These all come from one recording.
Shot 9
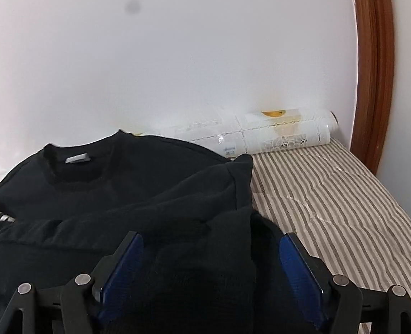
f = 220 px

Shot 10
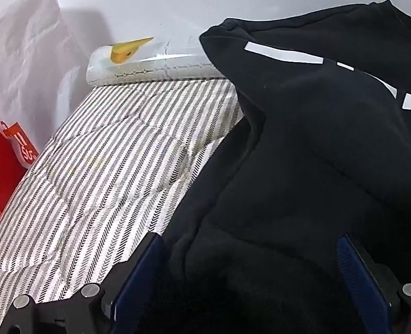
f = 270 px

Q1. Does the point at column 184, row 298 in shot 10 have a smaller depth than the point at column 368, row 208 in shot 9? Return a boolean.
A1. True

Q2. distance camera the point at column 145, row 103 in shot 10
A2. ~258 mm

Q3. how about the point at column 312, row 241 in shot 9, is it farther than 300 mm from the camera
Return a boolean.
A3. False

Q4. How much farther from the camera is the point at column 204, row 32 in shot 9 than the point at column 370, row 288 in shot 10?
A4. 238 mm

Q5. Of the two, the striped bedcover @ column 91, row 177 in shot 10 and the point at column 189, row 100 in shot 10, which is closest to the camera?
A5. The striped bedcover @ column 91, row 177 in shot 10

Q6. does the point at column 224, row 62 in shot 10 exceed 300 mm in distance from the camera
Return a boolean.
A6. False

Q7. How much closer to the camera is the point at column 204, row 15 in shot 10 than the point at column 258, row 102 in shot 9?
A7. 72 mm

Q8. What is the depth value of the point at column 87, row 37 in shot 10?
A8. ~338 mm

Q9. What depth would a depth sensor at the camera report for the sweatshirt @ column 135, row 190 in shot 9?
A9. ~279 mm

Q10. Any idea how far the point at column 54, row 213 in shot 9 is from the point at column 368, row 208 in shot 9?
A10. ~412 mm

